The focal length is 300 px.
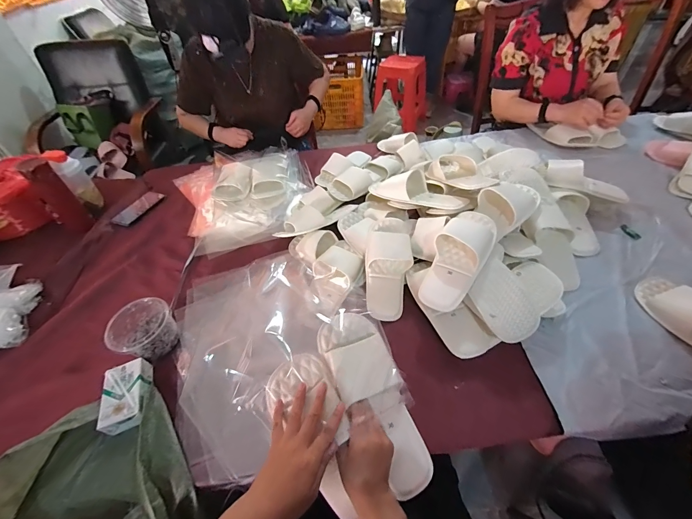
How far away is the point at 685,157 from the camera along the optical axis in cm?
79.0

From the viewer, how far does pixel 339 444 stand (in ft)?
1.294

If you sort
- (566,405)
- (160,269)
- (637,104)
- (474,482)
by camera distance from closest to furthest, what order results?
(566,405) < (160,269) < (474,482) < (637,104)

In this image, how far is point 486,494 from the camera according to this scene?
89.2cm

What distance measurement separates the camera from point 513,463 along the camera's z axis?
3.019 feet

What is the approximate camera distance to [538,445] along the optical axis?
0.928 meters

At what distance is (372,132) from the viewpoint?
4.208 feet

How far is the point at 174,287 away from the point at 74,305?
0.688ft

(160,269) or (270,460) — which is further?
(160,269)

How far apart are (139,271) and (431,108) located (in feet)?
7.657

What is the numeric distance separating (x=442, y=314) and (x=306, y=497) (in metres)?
0.378

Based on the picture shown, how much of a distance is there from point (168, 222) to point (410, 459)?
83.2 cm

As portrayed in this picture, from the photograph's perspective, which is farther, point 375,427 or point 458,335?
point 458,335

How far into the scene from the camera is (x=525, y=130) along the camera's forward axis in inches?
41.09

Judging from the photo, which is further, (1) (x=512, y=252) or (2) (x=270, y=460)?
(1) (x=512, y=252)

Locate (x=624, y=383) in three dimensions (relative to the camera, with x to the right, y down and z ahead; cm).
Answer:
(46.3, 20.6, 50.1)

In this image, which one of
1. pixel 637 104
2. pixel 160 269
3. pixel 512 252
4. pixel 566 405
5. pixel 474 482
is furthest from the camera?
pixel 637 104

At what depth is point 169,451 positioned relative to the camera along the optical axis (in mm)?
482

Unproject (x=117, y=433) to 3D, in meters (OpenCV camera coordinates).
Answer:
(-0.388, 0.295, 0.511)

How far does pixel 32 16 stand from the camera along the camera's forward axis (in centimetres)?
170.5

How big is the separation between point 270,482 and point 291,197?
2.437 feet

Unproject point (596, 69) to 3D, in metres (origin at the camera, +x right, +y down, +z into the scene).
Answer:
(0.797, -0.604, 0.958)

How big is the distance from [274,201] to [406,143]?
1.530 feet
